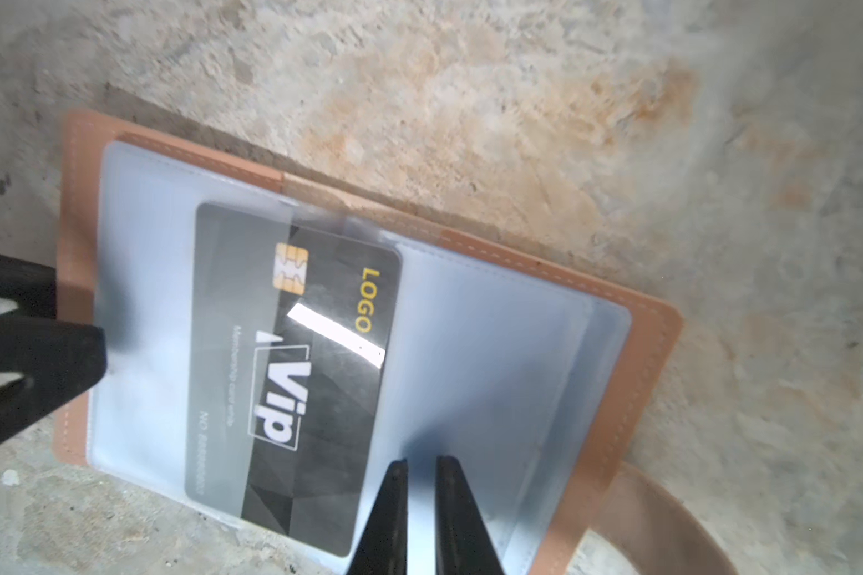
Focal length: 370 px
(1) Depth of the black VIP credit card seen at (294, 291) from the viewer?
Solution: 9.9 cm.
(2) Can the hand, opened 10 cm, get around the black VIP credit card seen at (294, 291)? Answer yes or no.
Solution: Yes.
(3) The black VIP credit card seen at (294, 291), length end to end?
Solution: 9.1 cm.
